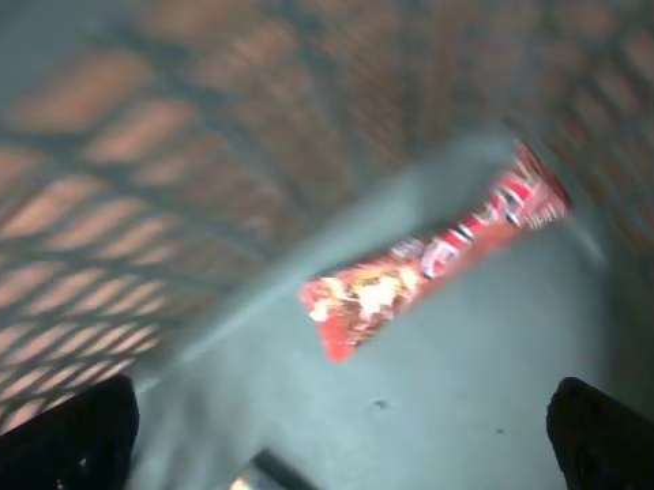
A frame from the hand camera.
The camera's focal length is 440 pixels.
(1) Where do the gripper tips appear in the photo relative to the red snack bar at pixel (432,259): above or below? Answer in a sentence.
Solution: In the photo, the gripper tips are below the red snack bar at pixel (432,259).
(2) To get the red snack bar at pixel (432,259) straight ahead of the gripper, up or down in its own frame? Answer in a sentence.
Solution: You'd move down.
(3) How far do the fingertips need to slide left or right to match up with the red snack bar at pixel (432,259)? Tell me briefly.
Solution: About 2.4 inches to the right.
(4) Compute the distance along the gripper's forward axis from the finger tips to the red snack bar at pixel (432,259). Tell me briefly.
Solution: Close to 7.3 inches.
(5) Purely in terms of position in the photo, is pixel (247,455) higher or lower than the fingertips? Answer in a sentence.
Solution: In the photo, pixel (247,455) appears lower than the fingertips.
